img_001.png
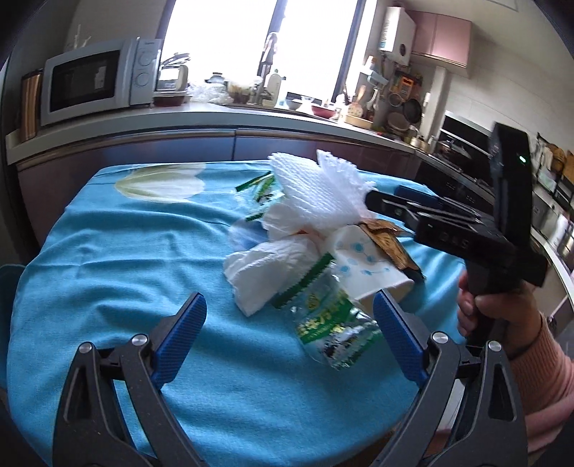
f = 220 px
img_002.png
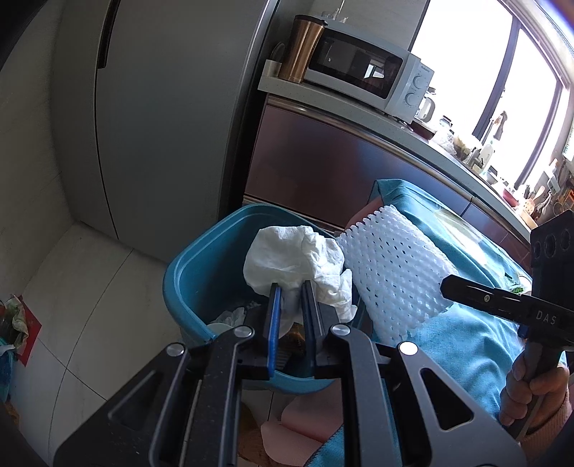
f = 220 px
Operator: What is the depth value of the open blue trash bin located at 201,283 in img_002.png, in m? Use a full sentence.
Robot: Relative to the camera, the open blue trash bin located at 201,283 in img_002.png sits at a depth of 0.246 meters.
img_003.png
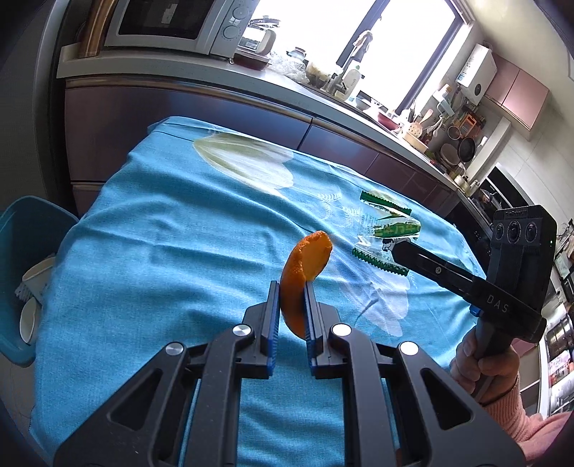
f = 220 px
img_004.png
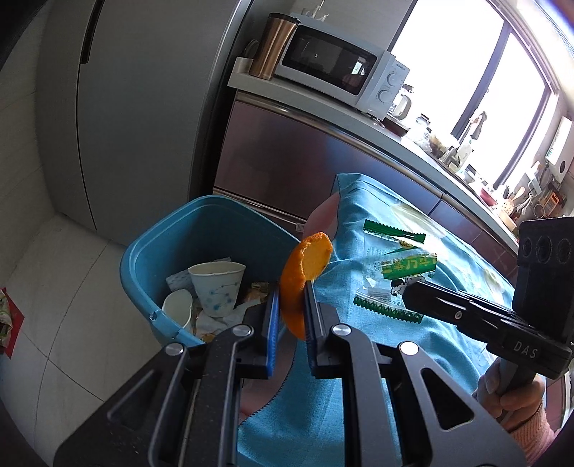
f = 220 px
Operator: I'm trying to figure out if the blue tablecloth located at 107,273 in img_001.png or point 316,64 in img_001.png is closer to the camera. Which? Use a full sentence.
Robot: Comparing the blue tablecloth located at 107,273 in img_001.png and point 316,64 in img_001.png, the smaller distance from the camera belongs to the blue tablecloth located at 107,273 in img_001.png.
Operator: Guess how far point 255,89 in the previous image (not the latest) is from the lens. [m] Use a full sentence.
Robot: Looking through the camera, point 255,89 in the previous image (not the latest) is about 0.455 meters away.
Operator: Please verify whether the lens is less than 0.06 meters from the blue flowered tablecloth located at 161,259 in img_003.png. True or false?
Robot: False.
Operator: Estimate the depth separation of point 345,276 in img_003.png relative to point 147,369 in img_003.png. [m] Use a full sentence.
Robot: The additional distance from the camera to point 345,276 in img_003.png, beyond point 147,369 in img_003.png, is 0.181 meters.
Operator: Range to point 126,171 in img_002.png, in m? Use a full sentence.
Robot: Point 126,171 in img_002.png is at a depth of 0.550 meters.
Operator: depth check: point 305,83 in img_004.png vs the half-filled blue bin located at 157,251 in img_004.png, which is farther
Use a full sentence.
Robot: Of point 305,83 in img_004.png and the half-filled blue bin located at 157,251 in img_004.png, the one sitting further away is point 305,83 in img_004.png.
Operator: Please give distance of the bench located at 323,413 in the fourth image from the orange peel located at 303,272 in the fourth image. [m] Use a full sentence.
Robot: The orange peel located at 303,272 in the fourth image lies at a distance from the bench located at 323,413 in the fourth image of about 0.101 meters.
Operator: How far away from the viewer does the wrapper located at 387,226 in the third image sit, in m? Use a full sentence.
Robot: The estimated depth of the wrapper located at 387,226 in the third image from the camera is 0.167 meters.
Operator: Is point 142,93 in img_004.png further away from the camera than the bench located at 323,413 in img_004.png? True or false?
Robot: True.
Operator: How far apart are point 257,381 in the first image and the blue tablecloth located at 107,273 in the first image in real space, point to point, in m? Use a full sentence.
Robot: The segment joining point 257,381 in the first image and the blue tablecloth located at 107,273 in the first image has a length of 0.153 meters.
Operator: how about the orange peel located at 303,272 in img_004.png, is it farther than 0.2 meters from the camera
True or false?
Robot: False.
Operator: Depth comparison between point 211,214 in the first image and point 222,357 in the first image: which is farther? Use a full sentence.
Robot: In terms of distance to the camera, between point 211,214 in the first image and point 222,357 in the first image the larger belongs to point 211,214 in the first image.
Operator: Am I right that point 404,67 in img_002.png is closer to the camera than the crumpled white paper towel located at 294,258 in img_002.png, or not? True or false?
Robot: False.
